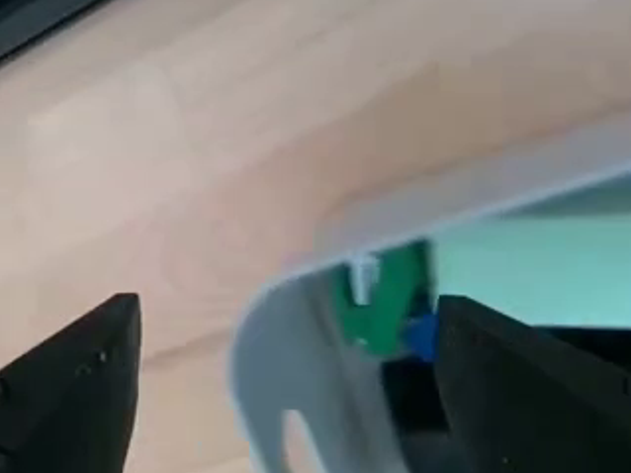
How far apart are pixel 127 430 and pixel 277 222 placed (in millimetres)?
115

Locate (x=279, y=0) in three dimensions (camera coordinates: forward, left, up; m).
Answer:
(0.182, 0.011, 0.068)

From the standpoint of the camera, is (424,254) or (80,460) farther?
(424,254)

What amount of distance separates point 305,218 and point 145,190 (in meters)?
0.053

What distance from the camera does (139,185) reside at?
0.205 meters

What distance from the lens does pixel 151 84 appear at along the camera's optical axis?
0.194m

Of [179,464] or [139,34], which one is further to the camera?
[179,464]

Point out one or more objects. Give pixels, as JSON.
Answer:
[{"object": "stapler", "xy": [614, 264]}]

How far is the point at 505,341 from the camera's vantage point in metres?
0.090

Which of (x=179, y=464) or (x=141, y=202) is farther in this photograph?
(x=179, y=464)

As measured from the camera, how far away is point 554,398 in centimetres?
7.8

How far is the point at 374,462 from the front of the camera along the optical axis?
0.209 metres

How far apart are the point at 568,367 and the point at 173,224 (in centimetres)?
14.8

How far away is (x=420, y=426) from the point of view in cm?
20.6

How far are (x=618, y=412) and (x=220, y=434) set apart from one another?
0.590 ft

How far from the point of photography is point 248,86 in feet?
0.626

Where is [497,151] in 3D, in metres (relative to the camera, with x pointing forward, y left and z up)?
(0.189, -0.050, 0.024)

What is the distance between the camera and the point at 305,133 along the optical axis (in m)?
0.194
